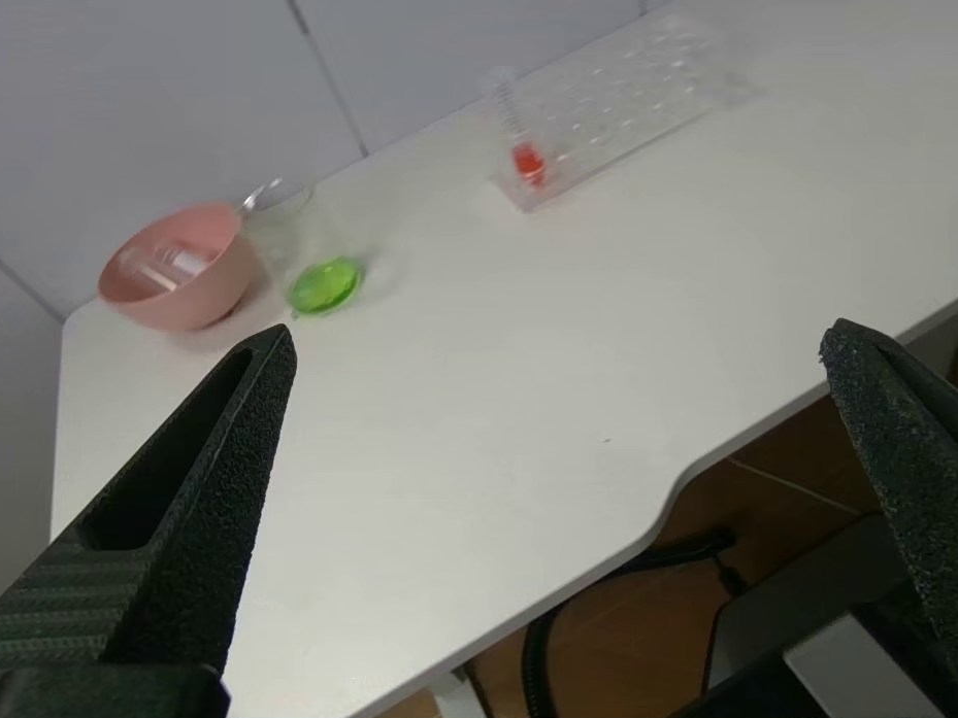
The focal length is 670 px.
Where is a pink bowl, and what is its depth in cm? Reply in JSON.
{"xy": [182, 310], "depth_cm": 60.5}
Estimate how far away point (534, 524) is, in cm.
43.2
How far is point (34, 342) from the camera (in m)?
0.768
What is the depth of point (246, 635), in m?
0.435
